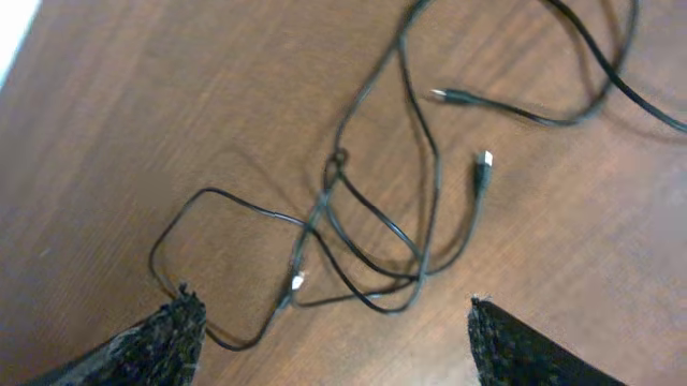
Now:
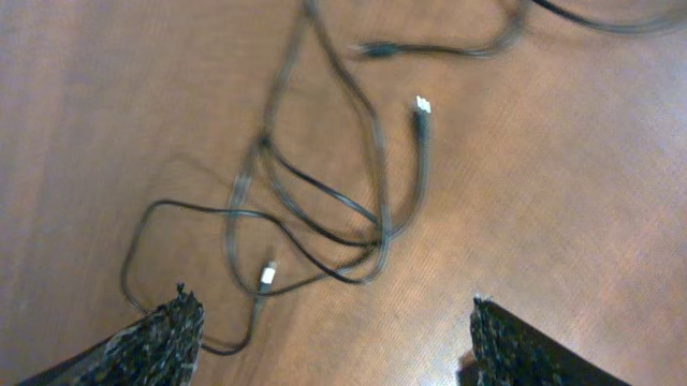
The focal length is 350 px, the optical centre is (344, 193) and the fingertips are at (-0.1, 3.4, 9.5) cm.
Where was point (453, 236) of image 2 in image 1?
[487, 289]
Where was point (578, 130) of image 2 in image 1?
[634, 218]
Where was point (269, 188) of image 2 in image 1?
[318, 200]
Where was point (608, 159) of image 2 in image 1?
[658, 251]
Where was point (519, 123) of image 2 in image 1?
[576, 198]
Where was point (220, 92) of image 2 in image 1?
[291, 100]
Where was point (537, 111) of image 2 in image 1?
[598, 190]
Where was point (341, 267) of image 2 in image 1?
[370, 293]
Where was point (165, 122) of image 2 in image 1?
[230, 114]
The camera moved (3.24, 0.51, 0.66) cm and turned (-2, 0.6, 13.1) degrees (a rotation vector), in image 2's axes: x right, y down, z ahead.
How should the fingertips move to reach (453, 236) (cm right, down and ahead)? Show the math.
Same point in image 1: (487, 289)
Lens distortion: small
Corrected for the turn = (487, 289) rotated by (2, -0.6, -13.1) degrees = (498, 242)
Parallax in x = 498 − 453 = 45 px
Pixels from centre = 498 − 344 = 154 px
Depth = (focal length × move right − pixels from centre × move ahead) ÷ parallax = (350 × 3.24 − 154 × 0.66) ÷ 45 = (1134 − 101.64) ÷ 45 = 1032.36 ÷ 45 = 22.9 cm
Right of the camera = (x − centre x) × depth ÷ focal length = (453 − 344) × 22.9 ÷ 350 = 7.1 cm
Down from the camera = (y − centre y) × depth ÷ focal length = (236 − 193) × 22.9 ÷ 350 = 2.8 cm
From the fingertips = (right, down, depth) − fingertips = (7.1, 2.8, 22.9) − (-0.1, 3.4, 9.5) = (7.2, -0.6, 13.4) cm
If I closed now, would that point be between the fingertips? no
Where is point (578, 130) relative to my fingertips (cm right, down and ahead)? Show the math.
Same point in image 1: (634, 218)
Lens distortion: small
Corrected for the turn = (634, 218) rotated by (2, -0.6, -13.1) degrees = (625, 140)
Parallax in x = 625 − 578 = 47 px
Pixels from centre = 625 − 344 = 281 px
Depth = (focal length × move right − pixels from centre × move ahead) ÷ parallax = (350 × 3.24 − 281 × 0.66) ÷ 47 = (1134 − 185.46) ÷ 47 = 948.54 ÷ 47 = 20.2 cm
Right of the camera ≈ 13.7 cm
Down from the camera ≈ -3.7 cm
From the fingertips = (right, down, depth) − fingertips = (13.7, -3.7, 20.2) − (-0.1, 3.4, 9.5) = (13.8, -7.1, 10.7) cm
If I closed now, would that point be between the fingertips? no
